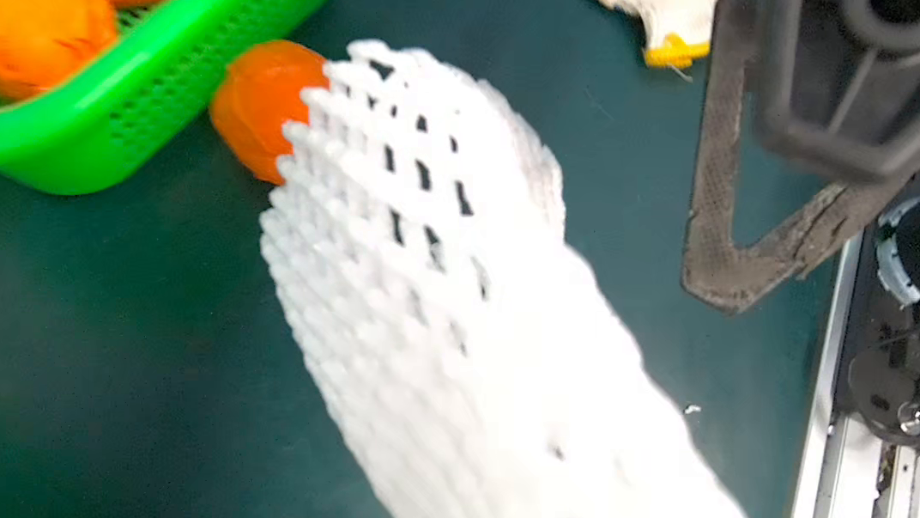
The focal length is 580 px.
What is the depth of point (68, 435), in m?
0.241
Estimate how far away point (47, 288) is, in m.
0.258
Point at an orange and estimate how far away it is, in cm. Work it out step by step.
Location: (277, 70)
Endpoints: (238, 160), (293, 43)
Span in pixels = sqrt((293 - 238)^2 + (160 - 43)^2) = 129 px
True span: about 5.4 cm
Depth = focal length * true span / span in pixels = 580 * 5.4 / 129 = 24.3 cm
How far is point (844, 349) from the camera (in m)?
0.310
